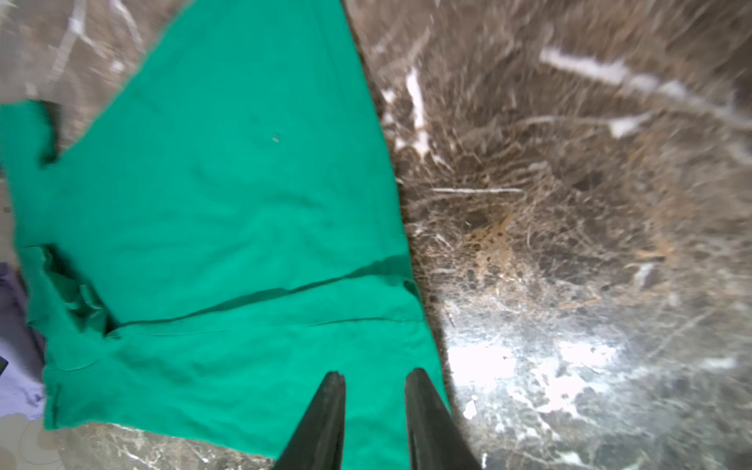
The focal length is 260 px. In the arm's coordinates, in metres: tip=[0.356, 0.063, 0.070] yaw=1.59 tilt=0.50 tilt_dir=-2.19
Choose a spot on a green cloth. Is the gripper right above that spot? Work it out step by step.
Green cloth: at (212, 243)
Where the gripper would land: (419, 312)
Offset right in the image ≈ -0.169 m
Offset up in the image ≈ 0.022 m
Image right, in the arm's axes = (cos(yaw), sin(yaw)) = (cos(1.59), sin(1.59)) = (-0.019, 1.000)
Image up, in the arm's axes = (-sin(yaw), cos(yaw)) = (-1.000, -0.019)
Move = offset right * image right + offset up * image up = -0.169 * (-0.019, 1.000) + 0.022 * (-1.000, -0.019) = (-0.019, -0.169) m
Target = tip + move = (0.356, 0.063) + (-0.019, -0.169) = (0.337, -0.106) m
Length of the move = sqrt((-0.019)^2 + (-0.169)^2) = 0.170 m
Lined up (within 0.02 m)? 0.170 >= 0.02, so no
